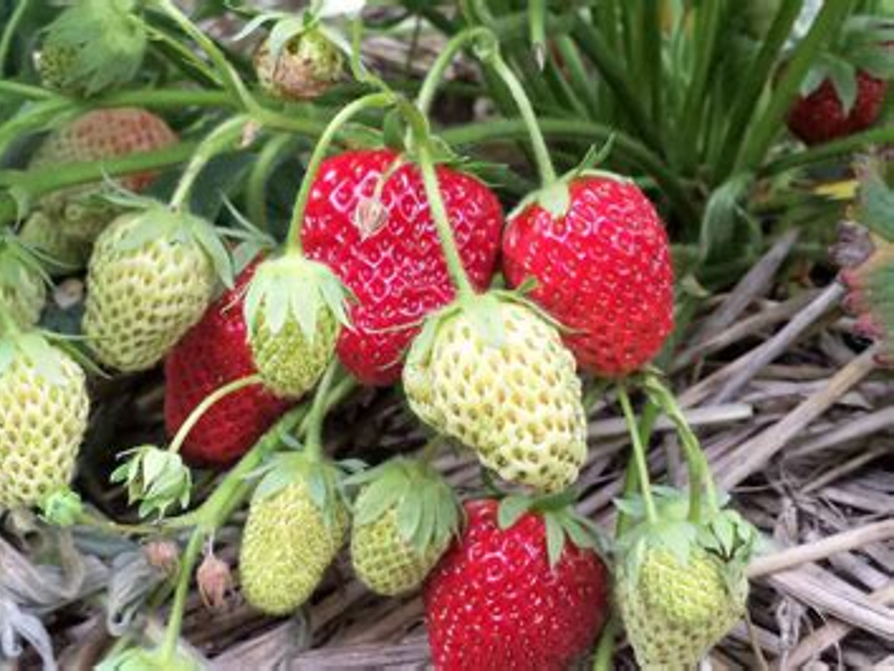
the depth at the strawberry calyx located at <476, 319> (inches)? The strawberry calyx located at <476, 319> lies at roughly 16.7 in from the camera.
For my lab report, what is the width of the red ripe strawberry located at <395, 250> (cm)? The width across the red ripe strawberry located at <395, 250> works out to 3.3 cm.
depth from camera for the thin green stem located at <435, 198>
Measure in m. Relative to the camera, the thin green stem located at <435, 198> sits at a depth of 0.431 m.
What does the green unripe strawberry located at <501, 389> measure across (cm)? The estimated width of the green unripe strawberry located at <501, 389> is 2.4 cm.
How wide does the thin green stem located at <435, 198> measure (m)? The span of the thin green stem located at <435, 198> from edge to edge is 0.002 m.
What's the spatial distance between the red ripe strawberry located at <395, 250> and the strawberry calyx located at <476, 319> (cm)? Measured in 3D, the distance from the red ripe strawberry located at <395, 250> to the strawberry calyx located at <476, 319> is 3.5 cm.
